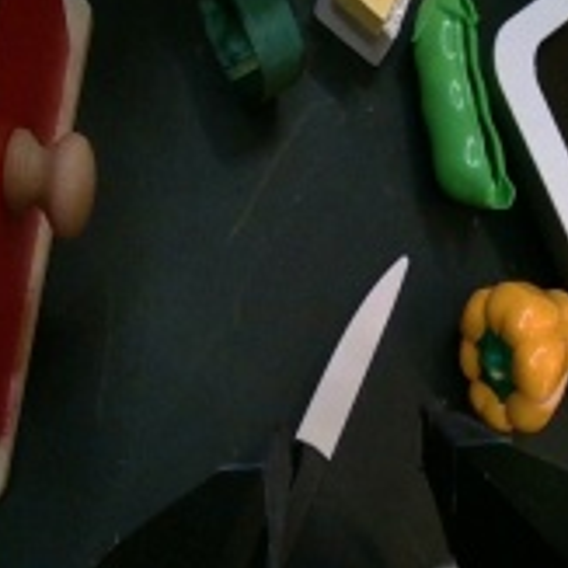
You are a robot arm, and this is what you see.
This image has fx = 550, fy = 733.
> Checking: how far is point (538, 81) from my camera right now?
25.6 cm.
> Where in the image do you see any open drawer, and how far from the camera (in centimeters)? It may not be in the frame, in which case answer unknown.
unknown
> How far does point (566, 336) lie from the point of view of this shot?
23.0 cm.
> Do you see a handle anywhere?
Yes.
